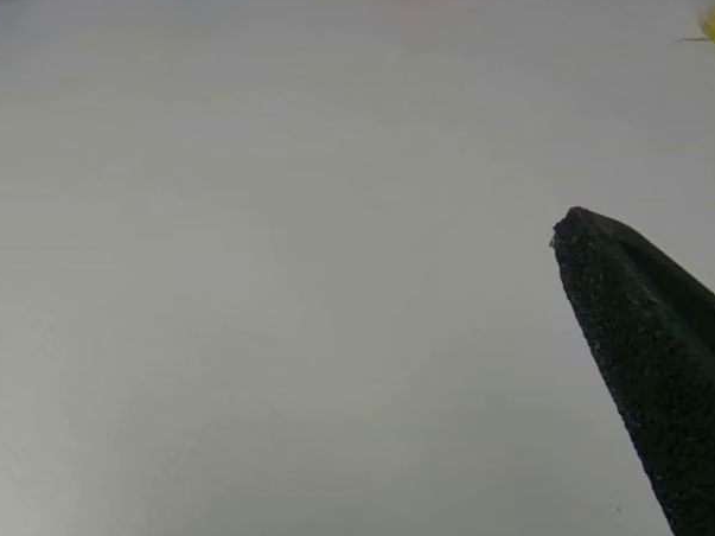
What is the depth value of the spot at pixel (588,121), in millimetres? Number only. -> 413
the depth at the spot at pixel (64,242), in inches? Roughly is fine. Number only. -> 12
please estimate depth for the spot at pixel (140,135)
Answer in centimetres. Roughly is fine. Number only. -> 36
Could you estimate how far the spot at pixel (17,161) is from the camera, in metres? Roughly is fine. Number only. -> 0.34
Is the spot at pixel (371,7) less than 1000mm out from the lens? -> yes
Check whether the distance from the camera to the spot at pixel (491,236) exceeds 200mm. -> yes
